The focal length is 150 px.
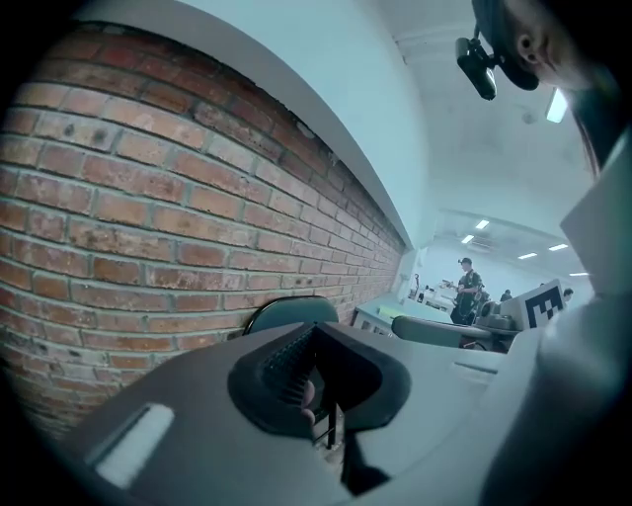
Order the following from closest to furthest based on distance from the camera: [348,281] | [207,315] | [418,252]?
[207,315], [348,281], [418,252]

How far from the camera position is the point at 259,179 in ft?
1.103

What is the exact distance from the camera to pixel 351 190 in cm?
63.6

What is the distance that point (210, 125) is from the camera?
218 mm

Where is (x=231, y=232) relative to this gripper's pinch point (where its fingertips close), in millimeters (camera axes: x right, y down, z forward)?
(-204, -90, 210)

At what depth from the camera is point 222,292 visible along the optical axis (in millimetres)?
330

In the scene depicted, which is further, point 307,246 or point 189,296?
point 307,246

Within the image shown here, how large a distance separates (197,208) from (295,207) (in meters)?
0.263

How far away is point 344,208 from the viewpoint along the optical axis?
24.66 inches

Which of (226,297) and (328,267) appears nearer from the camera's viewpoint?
(226,297)

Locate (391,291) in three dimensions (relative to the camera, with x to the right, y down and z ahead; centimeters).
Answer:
(105.7, 59.6, 189.7)

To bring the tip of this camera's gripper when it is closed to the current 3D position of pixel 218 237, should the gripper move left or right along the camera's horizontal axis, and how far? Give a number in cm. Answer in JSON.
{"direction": "left", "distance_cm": 22.6}

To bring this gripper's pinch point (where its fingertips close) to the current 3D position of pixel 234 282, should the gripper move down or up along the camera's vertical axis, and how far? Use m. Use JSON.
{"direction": "down", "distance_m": 0.034}

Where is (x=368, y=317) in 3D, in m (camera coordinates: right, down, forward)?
(0.373, 0.487, 0.953)

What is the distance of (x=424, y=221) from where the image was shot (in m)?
1.822

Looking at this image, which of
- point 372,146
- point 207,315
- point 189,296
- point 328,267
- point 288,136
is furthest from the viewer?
point 328,267

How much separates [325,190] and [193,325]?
57.5 centimetres

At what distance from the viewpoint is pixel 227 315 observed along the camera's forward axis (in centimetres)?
34.8

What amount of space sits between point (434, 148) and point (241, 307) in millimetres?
3205

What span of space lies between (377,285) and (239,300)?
124.5 centimetres

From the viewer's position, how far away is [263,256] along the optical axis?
1.303 feet

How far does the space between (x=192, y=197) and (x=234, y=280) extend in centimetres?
21.8

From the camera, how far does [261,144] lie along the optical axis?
0.312m

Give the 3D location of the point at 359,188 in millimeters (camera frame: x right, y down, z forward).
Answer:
(218, -296, 686)

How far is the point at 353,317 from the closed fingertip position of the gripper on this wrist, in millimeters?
1076

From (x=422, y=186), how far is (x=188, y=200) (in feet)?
6.795
